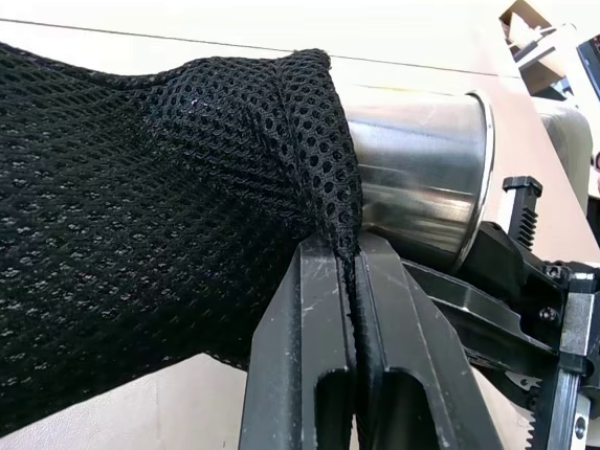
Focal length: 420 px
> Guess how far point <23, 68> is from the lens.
10.4 cm
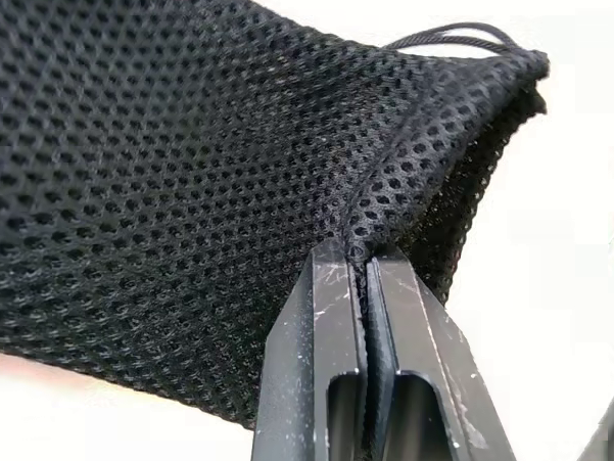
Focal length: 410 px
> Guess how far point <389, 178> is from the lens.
8.2 cm
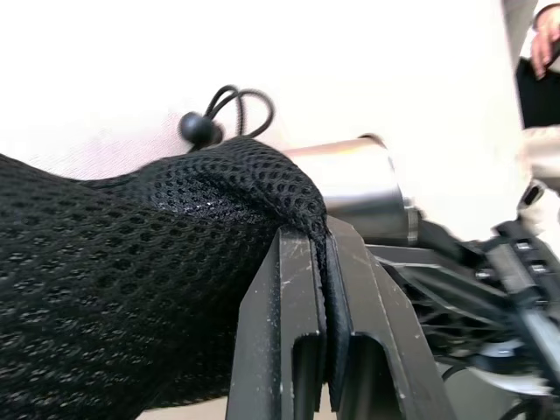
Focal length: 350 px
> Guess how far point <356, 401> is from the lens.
6.3 cm
